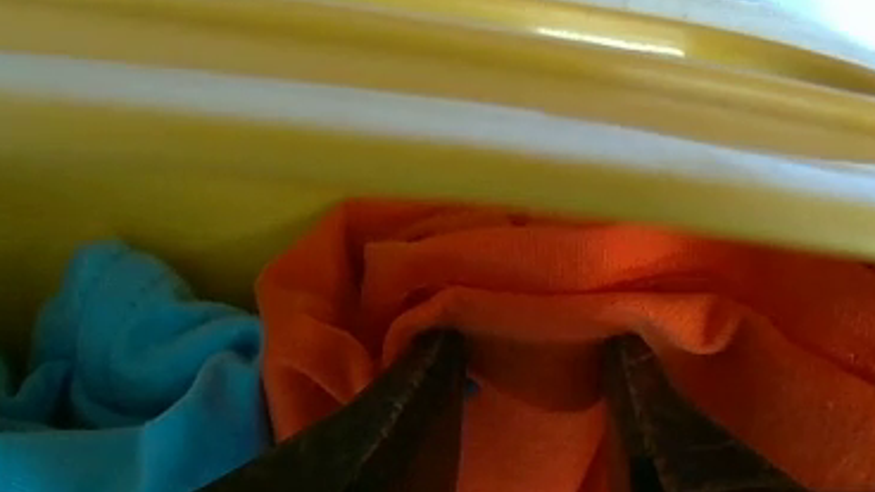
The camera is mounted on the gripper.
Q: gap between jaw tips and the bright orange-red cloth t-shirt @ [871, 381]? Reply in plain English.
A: Measured from the fingertips, the bright orange-red cloth t-shirt @ [871, 381] is 2.1 in away.
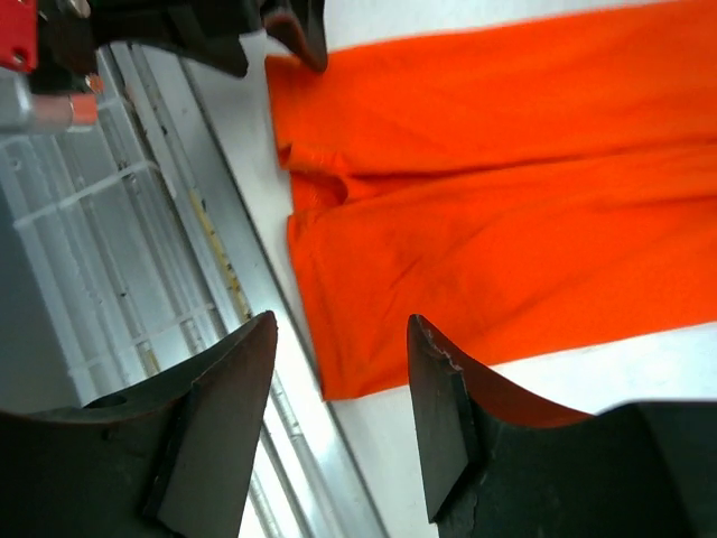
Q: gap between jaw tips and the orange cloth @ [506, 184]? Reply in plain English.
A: Measured from the fingertips, the orange cloth @ [506, 184] is 6.6 in away.
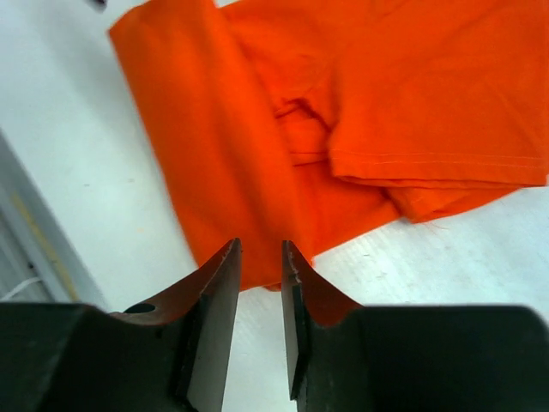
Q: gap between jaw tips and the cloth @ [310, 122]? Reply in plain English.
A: Measured from the fingertips, the cloth @ [310, 122] is 5.3 in away.
